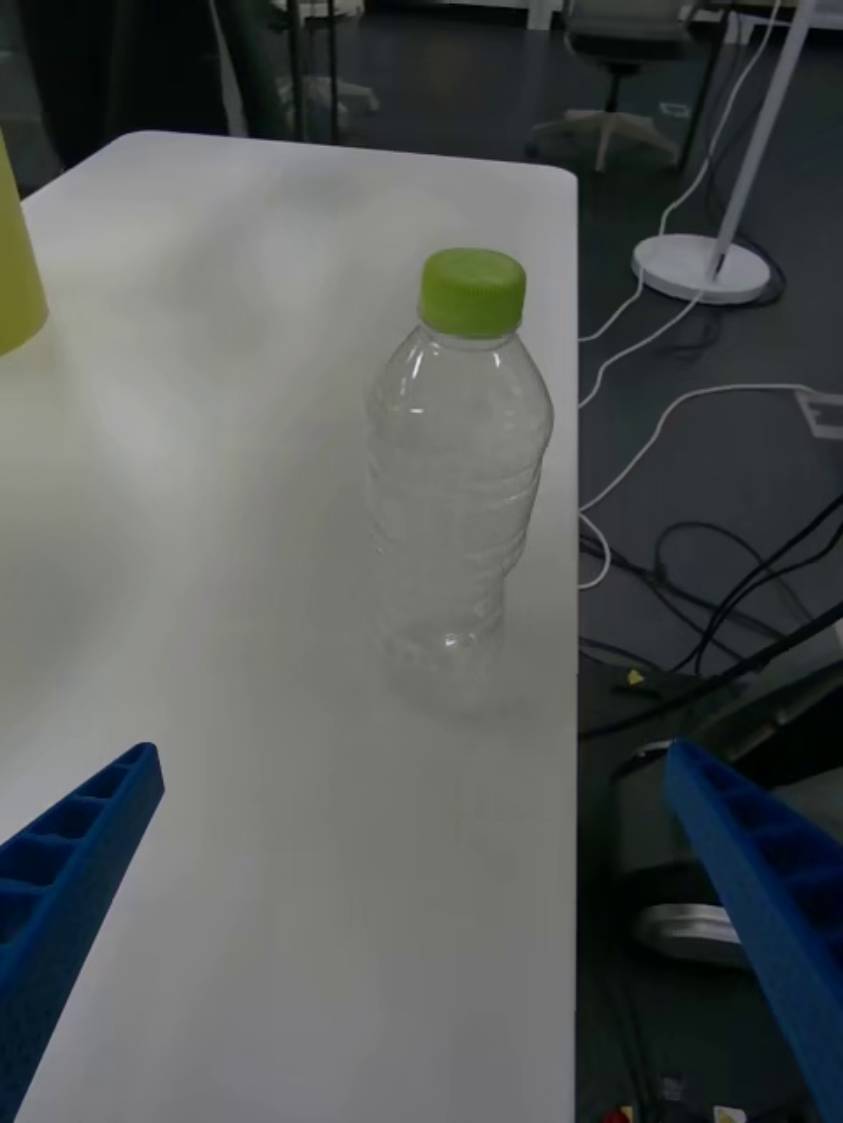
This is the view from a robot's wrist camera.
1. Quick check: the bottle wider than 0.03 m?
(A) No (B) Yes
B
